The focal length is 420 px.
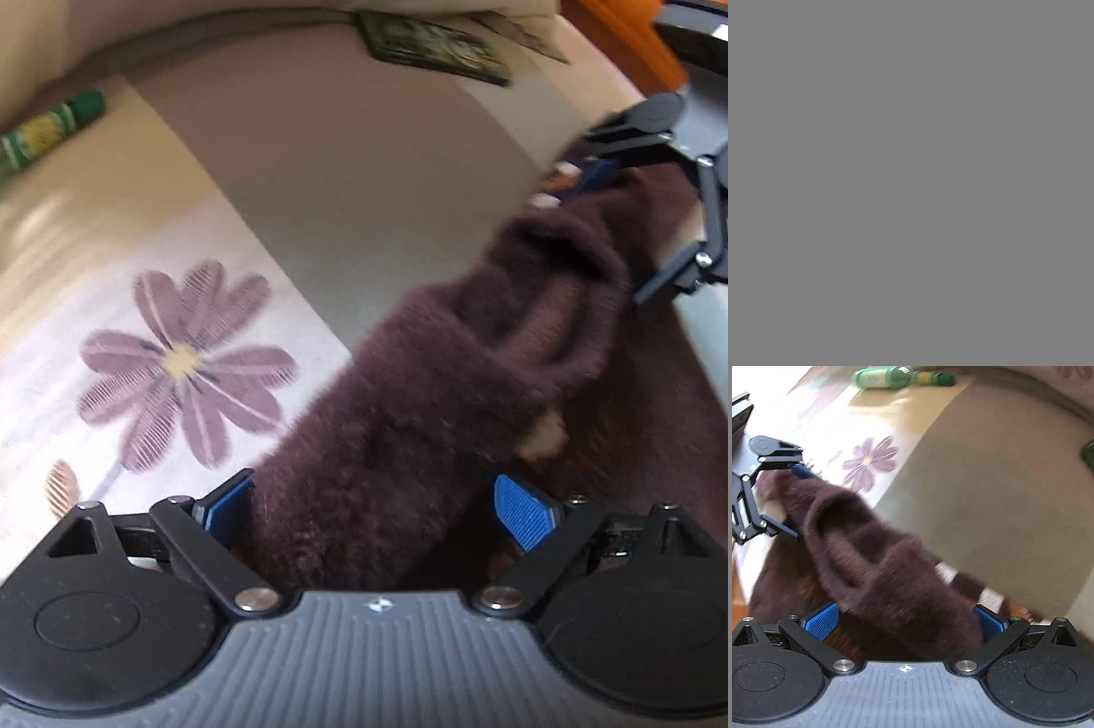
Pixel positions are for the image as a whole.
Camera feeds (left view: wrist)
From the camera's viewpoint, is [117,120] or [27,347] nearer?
[27,347]

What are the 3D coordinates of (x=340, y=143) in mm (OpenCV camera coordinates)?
(-14, -121, 207)

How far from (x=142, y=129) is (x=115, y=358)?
0.442 ft

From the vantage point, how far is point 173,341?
0.159 metres

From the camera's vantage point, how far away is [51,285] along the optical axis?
0.150 metres

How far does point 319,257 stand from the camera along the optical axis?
18.6cm

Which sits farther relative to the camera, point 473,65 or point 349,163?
point 473,65

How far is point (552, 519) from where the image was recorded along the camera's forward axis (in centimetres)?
8.9

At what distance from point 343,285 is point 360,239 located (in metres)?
0.026

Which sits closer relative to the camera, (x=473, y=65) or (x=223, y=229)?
(x=223, y=229)

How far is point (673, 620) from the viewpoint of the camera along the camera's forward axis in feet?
0.140

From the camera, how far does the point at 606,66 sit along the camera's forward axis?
0.405m

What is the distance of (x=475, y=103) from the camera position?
0.258 metres

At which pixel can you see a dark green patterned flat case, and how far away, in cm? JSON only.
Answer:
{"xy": [434, 47], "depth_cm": 26.5}

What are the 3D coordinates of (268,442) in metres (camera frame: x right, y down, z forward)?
(-0.038, 0.031, 0.161)

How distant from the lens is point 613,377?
0.227 m

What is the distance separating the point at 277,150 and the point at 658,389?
0.949ft

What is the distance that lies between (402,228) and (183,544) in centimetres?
17.5
